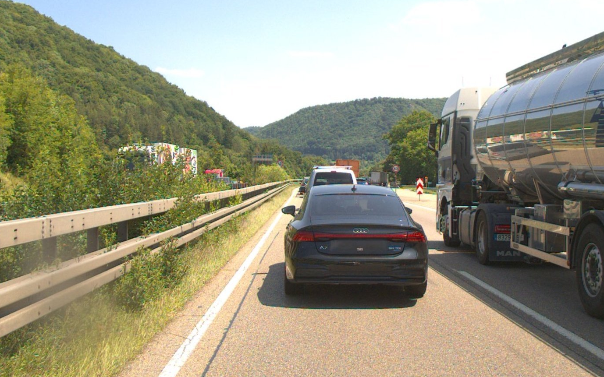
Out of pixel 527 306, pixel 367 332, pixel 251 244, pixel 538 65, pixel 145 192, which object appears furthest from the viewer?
pixel 251 244

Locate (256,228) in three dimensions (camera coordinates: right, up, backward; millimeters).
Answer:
(-1284, -1071, -20110)

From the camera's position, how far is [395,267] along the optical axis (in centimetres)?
833

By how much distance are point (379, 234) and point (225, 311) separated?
6.42 ft

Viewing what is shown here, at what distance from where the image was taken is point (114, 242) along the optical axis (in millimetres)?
9053

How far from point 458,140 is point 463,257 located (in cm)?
293

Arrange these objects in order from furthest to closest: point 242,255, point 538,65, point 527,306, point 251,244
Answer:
1. point 251,244
2. point 242,255
3. point 538,65
4. point 527,306

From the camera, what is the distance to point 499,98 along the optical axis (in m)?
12.8

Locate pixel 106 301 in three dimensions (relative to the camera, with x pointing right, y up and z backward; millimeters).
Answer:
(-1827, -1003, -6701)

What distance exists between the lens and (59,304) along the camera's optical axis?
587 cm

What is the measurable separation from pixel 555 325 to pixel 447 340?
139cm

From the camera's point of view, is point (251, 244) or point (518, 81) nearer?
point (518, 81)

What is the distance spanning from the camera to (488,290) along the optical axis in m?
9.59

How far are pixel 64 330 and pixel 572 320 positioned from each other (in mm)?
5124

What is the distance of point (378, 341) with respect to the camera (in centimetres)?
651

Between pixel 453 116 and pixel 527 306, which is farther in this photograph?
pixel 453 116

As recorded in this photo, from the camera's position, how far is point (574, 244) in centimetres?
999

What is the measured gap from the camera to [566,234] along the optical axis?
999cm

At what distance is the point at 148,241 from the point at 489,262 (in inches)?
256

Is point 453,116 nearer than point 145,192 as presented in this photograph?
No

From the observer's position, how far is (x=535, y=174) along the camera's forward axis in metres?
11.4

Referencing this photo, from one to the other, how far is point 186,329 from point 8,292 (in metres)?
2.52

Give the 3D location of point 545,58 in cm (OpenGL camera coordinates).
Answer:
(415, 210, -1190)
